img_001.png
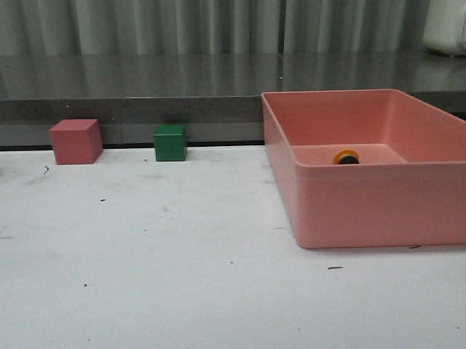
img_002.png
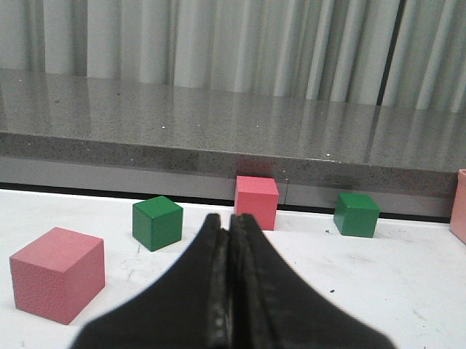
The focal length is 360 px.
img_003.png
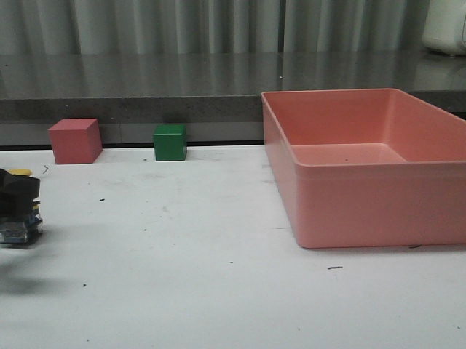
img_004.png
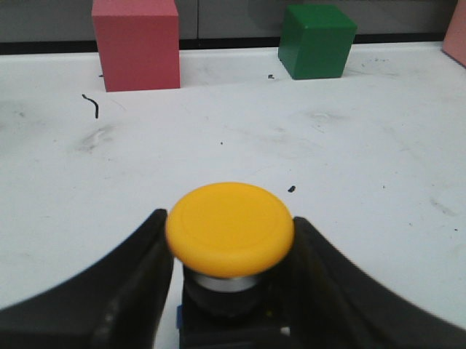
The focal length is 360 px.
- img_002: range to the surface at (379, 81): 115.9 centimetres
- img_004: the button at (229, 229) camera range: 10.0 centimetres
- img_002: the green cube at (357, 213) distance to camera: 52.8 centimetres
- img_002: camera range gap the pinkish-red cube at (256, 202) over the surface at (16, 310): 16.9 centimetres
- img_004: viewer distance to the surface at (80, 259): 17.5 centimetres
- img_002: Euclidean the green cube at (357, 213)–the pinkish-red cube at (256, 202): 15.1 centimetres
